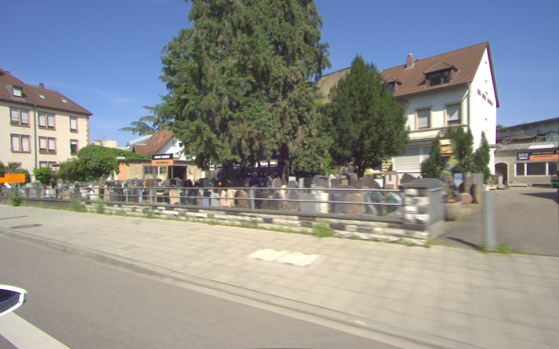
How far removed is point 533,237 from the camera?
5.88 meters

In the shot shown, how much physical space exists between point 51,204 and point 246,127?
10.4m

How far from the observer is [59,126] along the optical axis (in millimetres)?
42124

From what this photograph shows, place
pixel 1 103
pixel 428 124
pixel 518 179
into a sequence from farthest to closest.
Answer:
pixel 1 103
pixel 518 179
pixel 428 124

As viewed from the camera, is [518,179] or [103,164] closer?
[518,179]

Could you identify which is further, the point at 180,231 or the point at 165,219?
the point at 165,219

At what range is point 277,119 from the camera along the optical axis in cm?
1669

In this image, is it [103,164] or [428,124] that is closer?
[428,124]

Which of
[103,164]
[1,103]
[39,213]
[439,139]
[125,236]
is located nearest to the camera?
[125,236]

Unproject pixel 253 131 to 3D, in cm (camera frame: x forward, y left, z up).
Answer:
(1226, 112, 199)

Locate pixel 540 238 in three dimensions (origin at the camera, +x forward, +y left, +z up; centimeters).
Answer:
(571, -520, -113)

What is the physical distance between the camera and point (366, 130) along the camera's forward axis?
1634cm

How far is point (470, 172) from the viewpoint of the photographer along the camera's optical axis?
14789 millimetres

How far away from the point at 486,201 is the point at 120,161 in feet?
108

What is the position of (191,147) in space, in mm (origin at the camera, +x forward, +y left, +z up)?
(12011, 3709, 1289)

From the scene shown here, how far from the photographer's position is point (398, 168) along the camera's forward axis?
2280cm

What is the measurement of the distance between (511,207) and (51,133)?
52045 millimetres

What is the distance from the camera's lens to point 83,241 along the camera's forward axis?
6.78 metres

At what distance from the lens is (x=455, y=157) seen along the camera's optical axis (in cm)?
1476

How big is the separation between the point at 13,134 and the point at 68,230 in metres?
41.3

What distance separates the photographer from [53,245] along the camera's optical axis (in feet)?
22.0

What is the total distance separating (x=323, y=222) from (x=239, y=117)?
753cm

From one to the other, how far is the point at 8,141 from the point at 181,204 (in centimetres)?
4156
